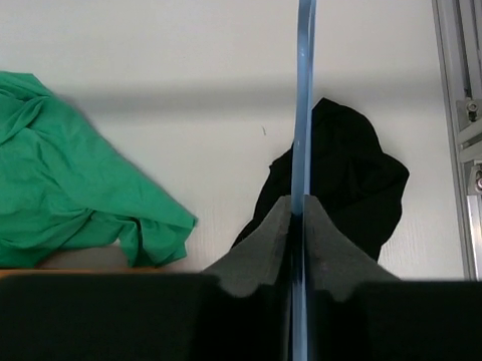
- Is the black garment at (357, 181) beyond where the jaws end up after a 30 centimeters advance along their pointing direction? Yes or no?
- No
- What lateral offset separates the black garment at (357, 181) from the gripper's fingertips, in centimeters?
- Right: 7.4 centimeters
